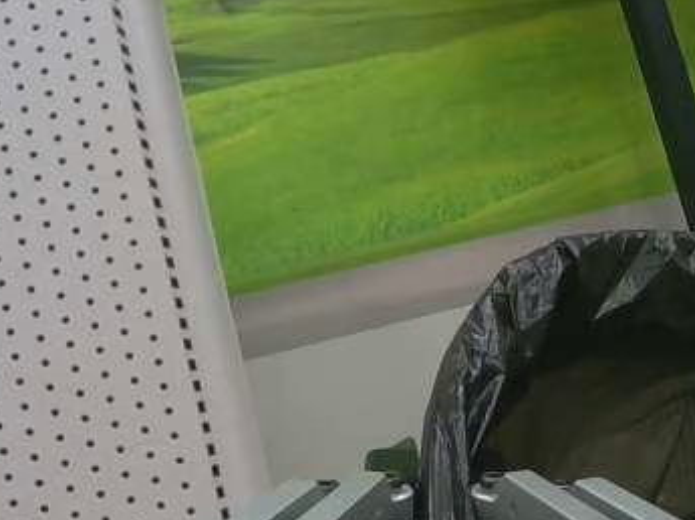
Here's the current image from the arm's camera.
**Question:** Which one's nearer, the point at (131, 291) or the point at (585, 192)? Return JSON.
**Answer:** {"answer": "point at (131, 291)"}

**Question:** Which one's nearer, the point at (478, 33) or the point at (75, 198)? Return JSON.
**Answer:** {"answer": "point at (75, 198)"}

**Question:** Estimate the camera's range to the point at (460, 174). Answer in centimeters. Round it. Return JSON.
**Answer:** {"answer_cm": 110}

